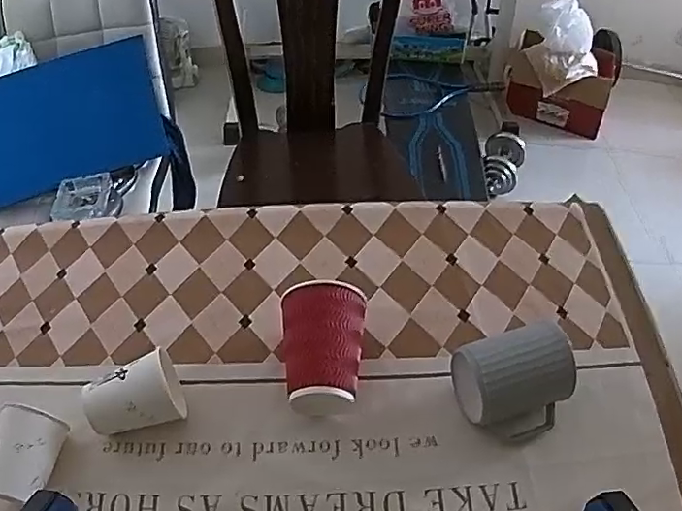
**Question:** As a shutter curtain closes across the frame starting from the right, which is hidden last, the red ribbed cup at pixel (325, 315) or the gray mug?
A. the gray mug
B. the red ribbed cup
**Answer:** B

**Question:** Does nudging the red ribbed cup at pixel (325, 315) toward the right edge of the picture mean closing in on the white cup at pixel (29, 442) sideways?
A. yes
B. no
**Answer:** B

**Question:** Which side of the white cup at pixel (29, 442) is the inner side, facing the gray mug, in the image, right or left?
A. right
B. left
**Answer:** A

